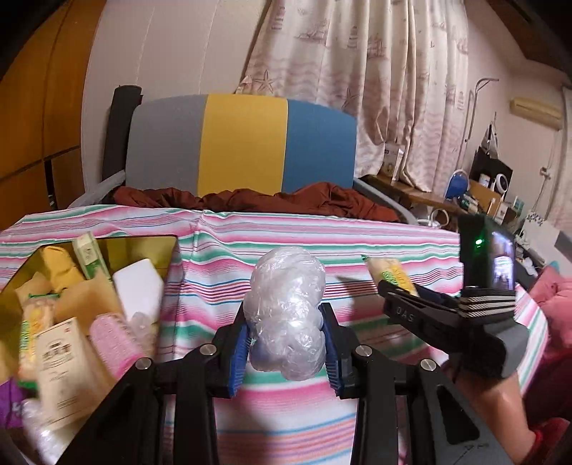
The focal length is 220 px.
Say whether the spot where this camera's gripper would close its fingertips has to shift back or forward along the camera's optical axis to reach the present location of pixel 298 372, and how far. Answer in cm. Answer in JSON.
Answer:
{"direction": "back", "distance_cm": 4.4}

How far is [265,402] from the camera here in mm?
146

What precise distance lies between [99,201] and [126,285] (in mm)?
674

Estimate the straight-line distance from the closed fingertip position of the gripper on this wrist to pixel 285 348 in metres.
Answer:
0.05

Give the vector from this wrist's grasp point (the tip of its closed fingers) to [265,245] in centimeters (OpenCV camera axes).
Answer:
(-3.1, -4.2, 23.3)

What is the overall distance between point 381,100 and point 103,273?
137.4 cm

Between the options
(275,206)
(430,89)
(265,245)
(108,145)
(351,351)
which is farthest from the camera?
(430,89)

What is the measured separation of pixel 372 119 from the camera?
1048mm

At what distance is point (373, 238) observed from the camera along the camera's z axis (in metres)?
0.46

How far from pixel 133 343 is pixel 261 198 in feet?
1.36

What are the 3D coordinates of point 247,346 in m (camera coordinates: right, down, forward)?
(-0.017, 0.044, 0.092)

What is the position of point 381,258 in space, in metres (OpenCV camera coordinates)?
(0.132, 0.012, 0.277)

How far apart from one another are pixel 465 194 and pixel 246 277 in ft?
6.85

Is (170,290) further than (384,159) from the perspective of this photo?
No

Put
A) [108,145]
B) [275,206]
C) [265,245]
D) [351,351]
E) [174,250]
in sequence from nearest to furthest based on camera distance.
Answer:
1. [351,351]
2. [174,250]
3. [265,245]
4. [275,206]
5. [108,145]

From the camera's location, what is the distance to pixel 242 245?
0.35 meters

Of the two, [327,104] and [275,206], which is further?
[327,104]

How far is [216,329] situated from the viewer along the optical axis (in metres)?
0.21

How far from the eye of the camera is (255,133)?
2.834ft

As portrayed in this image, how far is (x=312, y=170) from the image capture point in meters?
0.98

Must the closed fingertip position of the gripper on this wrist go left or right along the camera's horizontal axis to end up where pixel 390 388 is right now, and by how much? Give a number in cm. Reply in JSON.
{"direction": "right", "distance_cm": 3.3}

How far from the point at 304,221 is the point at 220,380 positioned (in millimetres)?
429

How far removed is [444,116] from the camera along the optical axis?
3.400ft

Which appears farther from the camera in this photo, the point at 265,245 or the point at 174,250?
the point at 265,245

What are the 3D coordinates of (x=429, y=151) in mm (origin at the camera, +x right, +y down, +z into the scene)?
(1020, -692, 1181)

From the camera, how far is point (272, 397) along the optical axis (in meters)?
0.15

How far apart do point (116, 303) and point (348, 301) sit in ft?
0.91
